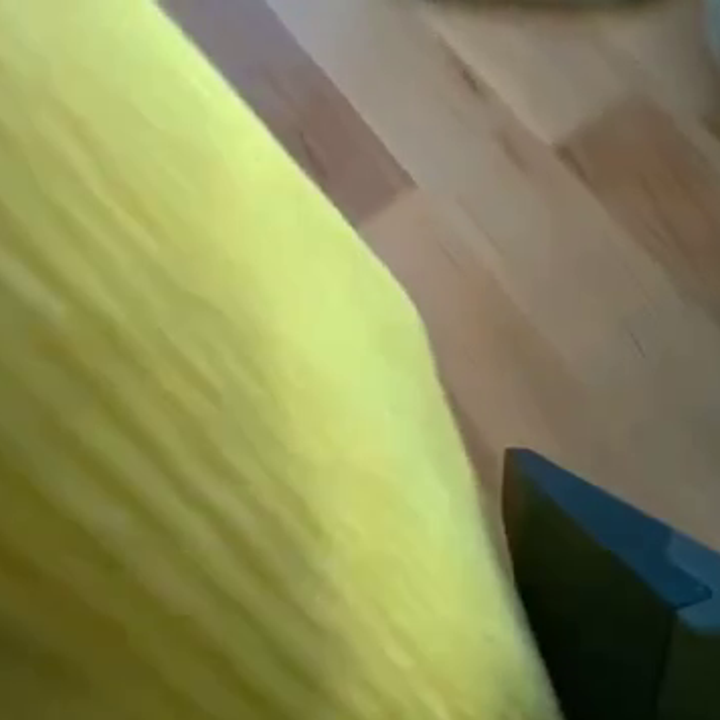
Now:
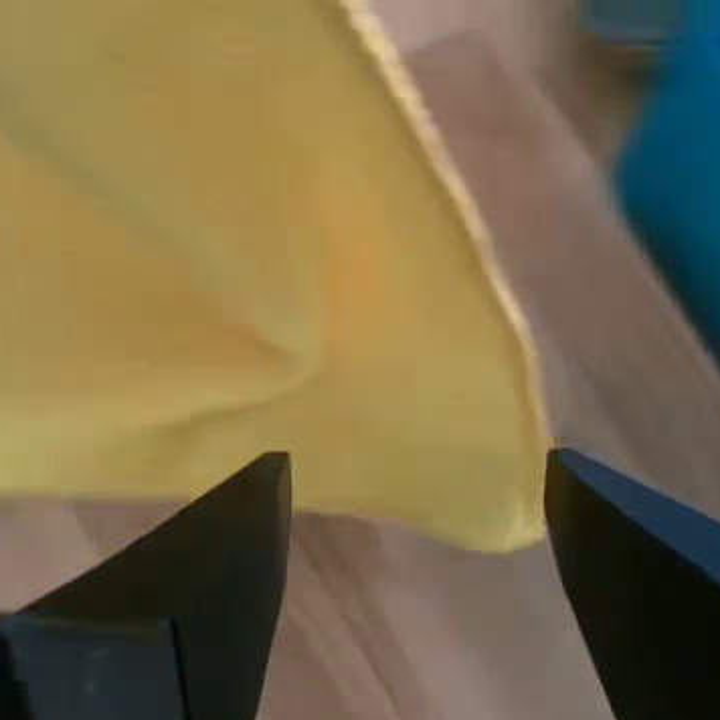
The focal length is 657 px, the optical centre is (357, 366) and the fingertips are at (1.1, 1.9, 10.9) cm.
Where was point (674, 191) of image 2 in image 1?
out of view
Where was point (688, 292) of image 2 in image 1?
out of view
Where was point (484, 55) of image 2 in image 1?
[654, 116]
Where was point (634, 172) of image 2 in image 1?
out of view
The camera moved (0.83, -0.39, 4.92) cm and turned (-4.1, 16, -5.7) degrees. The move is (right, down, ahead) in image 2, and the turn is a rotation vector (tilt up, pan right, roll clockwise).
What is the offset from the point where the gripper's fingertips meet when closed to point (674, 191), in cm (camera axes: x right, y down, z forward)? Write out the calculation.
Match in image 1: out of view, so can't triangulate
Depth by eye ≈ 17.1 cm
Right of the camera = (x - centre x) · depth / focal length = (674 - 357) · 17.1 / 657 = 8.3 cm
Down from the camera = (y - centre y) · depth / focal length = (191 - 366) · 17.1 / 657 = -4.6 cm
From the fingertips = (right, down, depth) - fingertips = (8.3, -4.6, 17.1) - (1.1, 1.9, 10.9) = (7.2, -6.5, 6.2) cm
If I closed now, would that point be between the fingertips? no
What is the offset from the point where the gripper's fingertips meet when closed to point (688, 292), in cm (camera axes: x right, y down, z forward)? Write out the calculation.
Match in image 1: out of view, so can't triangulate
Depth by eye ≈ 18.7 cm
Right of the camera = (x - centre x) · depth / focal length = (688 - 357) · 18.7 / 657 = 9.4 cm
Down from the camera = (y - centre y) · depth / focal length = (292 - 366) · 18.7 / 657 = -2.1 cm
From the fingertips = (right, down, depth) - fingertips = (9.4, -2.1, 18.7) - (1.1, 1.9, 10.9) = (8.3, -4.0, 7.8) cm
If I closed now, would that point be between the fingertips? no
